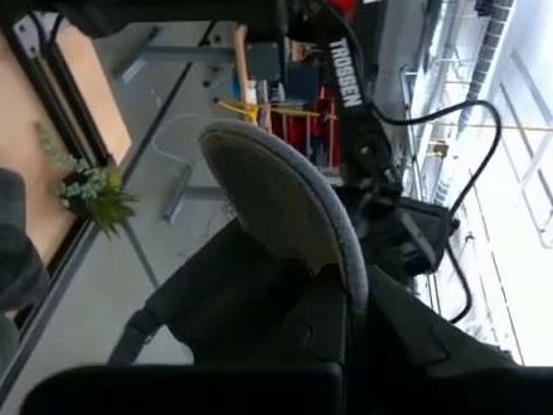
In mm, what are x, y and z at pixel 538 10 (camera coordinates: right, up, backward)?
(2616, 1965, -3842)

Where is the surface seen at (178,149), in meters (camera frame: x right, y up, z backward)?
(-0.856, 0.508, -3.655)

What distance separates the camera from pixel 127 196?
2.490ft

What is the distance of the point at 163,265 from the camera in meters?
3.483

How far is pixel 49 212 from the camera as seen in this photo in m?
0.718

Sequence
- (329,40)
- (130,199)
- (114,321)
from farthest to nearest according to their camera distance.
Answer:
(114,321), (130,199), (329,40)

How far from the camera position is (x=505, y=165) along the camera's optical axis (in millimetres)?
4175

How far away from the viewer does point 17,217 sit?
0.600m

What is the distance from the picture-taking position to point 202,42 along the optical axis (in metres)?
3.830

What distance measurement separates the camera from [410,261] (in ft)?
1.077

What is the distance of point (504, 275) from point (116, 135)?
13.700ft

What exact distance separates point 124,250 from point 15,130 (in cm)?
232.9

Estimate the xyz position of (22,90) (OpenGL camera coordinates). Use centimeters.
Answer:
(-38.5, 17.8, -64.4)

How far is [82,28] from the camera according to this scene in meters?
0.569

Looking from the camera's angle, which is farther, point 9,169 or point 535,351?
point 535,351

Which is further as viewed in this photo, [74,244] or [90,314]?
[90,314]

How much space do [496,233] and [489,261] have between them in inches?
12.33

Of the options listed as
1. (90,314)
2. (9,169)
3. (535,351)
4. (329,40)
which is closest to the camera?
(329,40)

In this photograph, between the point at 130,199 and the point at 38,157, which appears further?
the point at 130,199

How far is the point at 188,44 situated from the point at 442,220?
3.562 m

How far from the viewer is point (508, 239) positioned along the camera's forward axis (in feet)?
13.000

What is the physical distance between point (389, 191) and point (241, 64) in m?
2.223

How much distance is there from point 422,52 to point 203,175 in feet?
12.890
